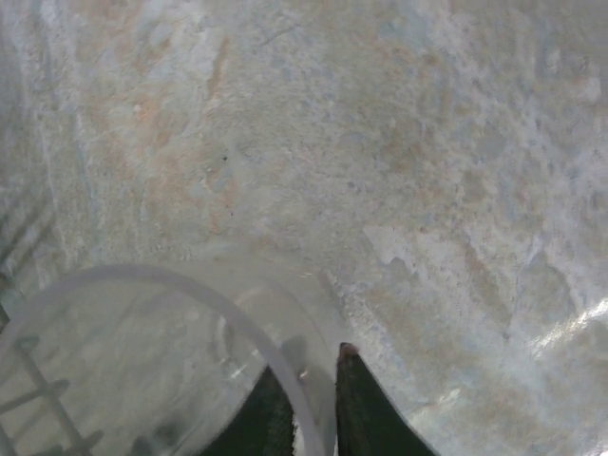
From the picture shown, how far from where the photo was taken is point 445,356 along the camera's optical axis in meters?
0.142

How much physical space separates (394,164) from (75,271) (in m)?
0.184

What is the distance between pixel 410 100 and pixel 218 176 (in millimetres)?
92

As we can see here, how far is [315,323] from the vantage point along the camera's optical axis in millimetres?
159

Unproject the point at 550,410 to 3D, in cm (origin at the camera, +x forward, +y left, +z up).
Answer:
(13.0, -8.6, -6.5)

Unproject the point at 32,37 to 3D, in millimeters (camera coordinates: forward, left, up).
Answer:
(219, 164, 114)

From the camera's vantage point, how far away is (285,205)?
164 mm

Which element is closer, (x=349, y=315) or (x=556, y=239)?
(x=556, y=239)

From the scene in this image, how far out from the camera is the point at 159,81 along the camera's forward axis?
18.7 cm

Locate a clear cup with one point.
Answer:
[180, 294]

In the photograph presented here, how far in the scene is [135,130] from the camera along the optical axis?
0.193 metres

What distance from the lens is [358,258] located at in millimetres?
153

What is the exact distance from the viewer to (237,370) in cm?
17.1

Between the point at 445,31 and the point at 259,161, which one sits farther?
the point at 259,161

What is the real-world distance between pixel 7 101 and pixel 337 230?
0.741 ft

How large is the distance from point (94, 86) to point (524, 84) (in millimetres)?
209

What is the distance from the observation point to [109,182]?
0.654 ft
